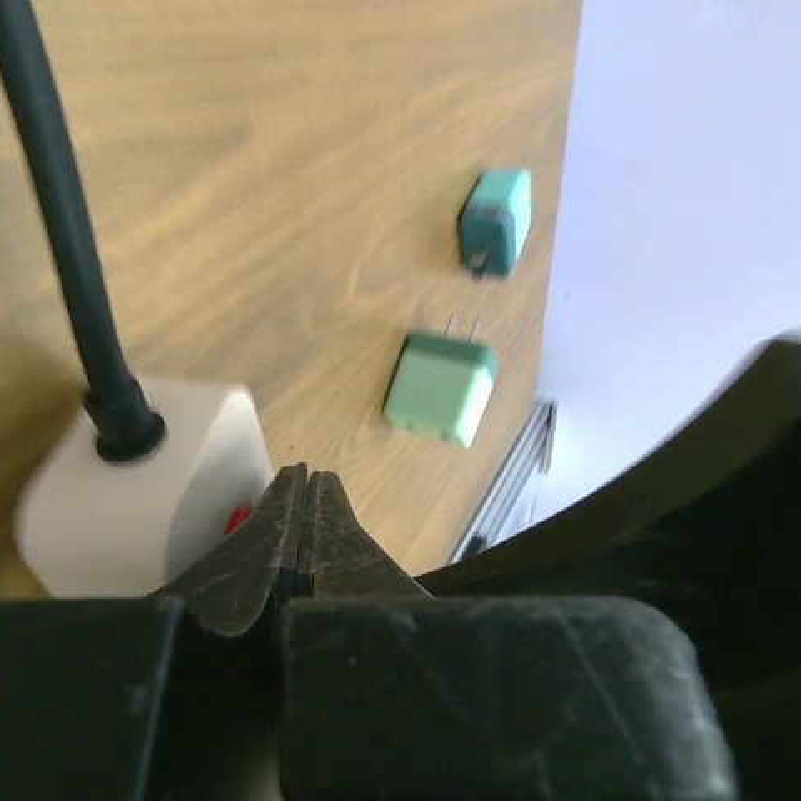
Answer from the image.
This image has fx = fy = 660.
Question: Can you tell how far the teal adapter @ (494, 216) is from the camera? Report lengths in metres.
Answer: 0.330 metres

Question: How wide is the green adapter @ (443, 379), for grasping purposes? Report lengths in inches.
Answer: 1.8 inches

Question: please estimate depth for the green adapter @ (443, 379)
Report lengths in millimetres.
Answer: 296 millimetres

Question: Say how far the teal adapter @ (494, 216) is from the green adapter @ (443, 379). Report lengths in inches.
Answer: 3.8 inches

